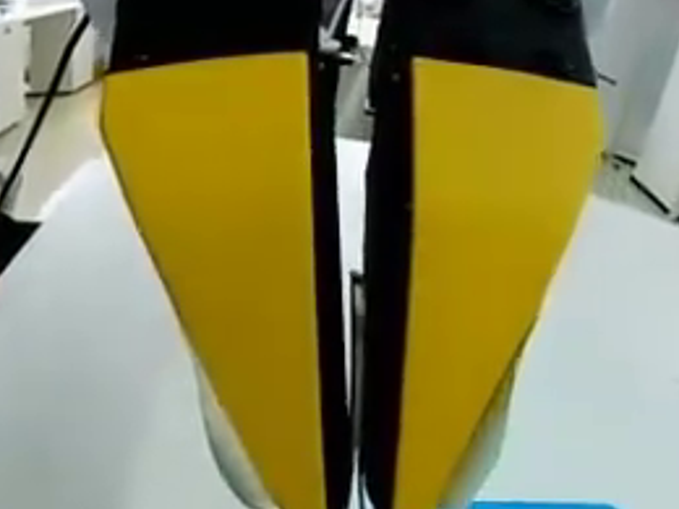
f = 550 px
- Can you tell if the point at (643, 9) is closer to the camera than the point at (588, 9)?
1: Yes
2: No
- 2
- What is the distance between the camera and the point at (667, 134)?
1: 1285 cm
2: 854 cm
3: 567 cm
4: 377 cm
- 4
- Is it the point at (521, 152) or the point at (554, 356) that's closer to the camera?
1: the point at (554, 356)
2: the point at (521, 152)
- 2
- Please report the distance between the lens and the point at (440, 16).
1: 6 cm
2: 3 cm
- 1
